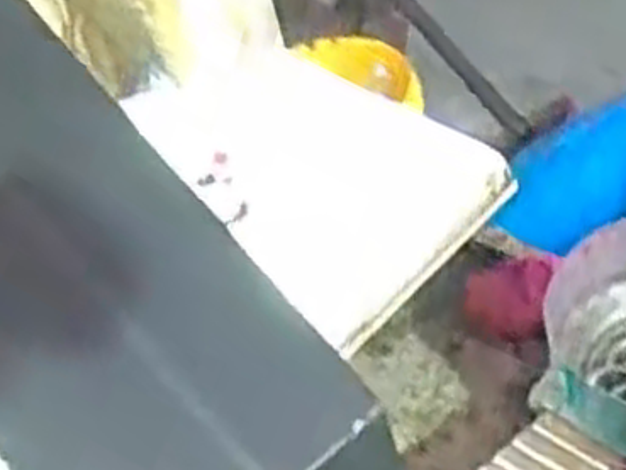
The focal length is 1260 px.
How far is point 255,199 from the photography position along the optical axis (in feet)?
3.417

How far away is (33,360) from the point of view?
1.587 feet

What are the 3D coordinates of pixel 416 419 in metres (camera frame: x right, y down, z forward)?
(0.092, 0.166, 1.130)

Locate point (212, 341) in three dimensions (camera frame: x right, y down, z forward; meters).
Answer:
(-0.040, 0.043, 0.516)

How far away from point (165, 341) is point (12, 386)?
0.200ft

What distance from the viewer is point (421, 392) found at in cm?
115.4

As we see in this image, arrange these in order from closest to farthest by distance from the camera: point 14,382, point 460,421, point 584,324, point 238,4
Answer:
point 14,382 → point 584,324 → point 460,421 → point 238,4

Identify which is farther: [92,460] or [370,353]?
[370,353]

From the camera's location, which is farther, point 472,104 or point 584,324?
point 472,104

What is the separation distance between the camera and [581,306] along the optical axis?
98.1 cm

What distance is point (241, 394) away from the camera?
515mm

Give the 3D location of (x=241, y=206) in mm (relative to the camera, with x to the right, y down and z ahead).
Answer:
(-57, -23, 1040)

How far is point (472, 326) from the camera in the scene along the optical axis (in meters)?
1.199

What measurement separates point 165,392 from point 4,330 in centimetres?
6.5

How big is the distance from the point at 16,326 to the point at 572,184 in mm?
1398

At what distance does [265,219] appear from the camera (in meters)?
1.043

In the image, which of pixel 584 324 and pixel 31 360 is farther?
pixel 584 324

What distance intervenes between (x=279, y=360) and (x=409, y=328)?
67.4cm

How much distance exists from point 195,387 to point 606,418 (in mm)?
461

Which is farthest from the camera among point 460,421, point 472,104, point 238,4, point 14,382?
point 472,104

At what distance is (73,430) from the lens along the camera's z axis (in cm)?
48.4

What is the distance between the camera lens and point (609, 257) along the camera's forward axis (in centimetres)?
98.4

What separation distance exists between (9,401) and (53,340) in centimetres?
2.9
